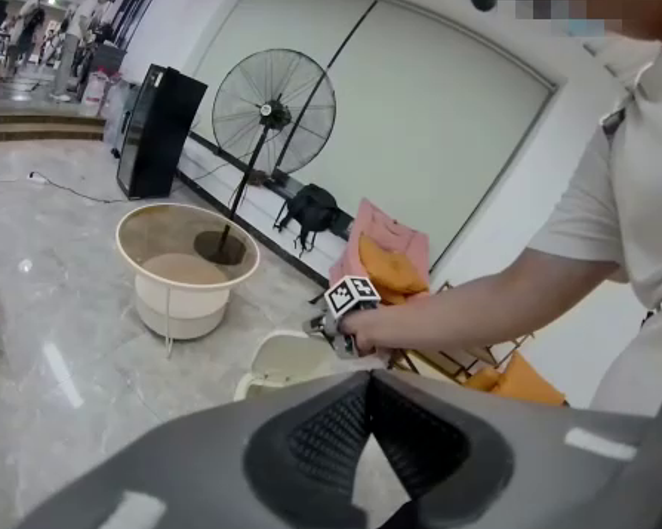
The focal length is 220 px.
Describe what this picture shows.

A tilted wide-angle view of a room with a shiny tiled floor shows a person reaching out an arm, with a round table, a large standing fan, a black cabinet and a pink chair nearby.

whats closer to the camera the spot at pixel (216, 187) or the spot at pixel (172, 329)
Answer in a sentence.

Weighing the spot at pixel (216, 187) against the spot at pixel (172, 329) for camera distance, the nearer is the spot at pixel (172, 329).

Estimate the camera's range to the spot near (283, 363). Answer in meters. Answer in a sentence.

In this image, the depth of the spot near (283, 363) is roughly 0.612 m.

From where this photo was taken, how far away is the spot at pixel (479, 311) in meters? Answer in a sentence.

The distance from the camera to the spot at pixel (479, 311) is 0.283 m.

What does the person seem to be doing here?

Handling a device with a marker cube

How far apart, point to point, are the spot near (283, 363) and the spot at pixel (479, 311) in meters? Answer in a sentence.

The distance separating the spot near (283, 363) and the spot at pixel (479, 311) is roughly 0.530 m.

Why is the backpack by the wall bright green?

The backpack by the wall is black, not bright green.

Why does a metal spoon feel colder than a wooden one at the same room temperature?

Metal conducts heat away from your skin faster than wood does.

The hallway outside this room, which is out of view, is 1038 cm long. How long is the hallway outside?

1038 cm

